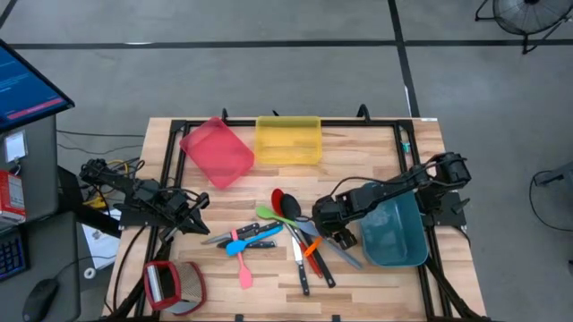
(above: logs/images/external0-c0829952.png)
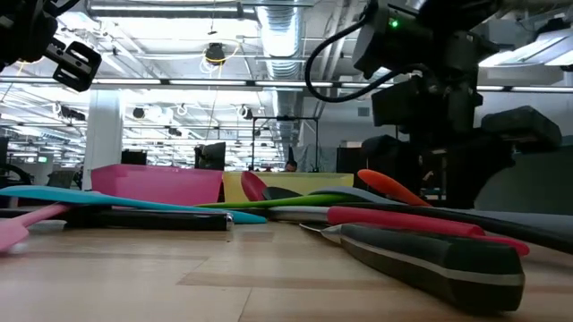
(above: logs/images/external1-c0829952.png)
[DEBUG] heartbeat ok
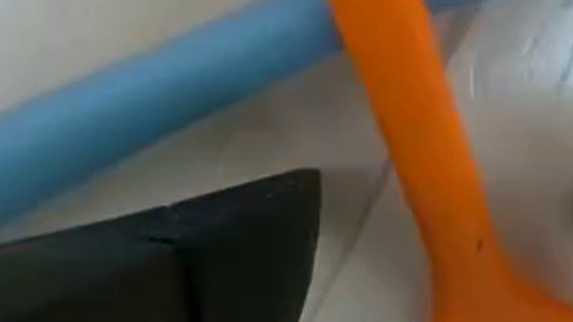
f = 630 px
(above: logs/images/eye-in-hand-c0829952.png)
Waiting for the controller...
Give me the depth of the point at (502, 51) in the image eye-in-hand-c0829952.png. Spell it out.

Ten centimetres.

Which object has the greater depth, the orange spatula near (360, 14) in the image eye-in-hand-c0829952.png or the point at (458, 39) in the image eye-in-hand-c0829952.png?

The point at (458, 39) in the image eye-in-hand-c0829952.png.

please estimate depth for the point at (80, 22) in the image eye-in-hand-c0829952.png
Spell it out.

Eleven centimetres.

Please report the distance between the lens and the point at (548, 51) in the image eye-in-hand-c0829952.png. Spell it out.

Nine centimetres.

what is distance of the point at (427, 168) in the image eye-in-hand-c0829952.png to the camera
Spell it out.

Nine centimetres.

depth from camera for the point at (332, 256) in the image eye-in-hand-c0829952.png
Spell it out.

Eleven centimetres.

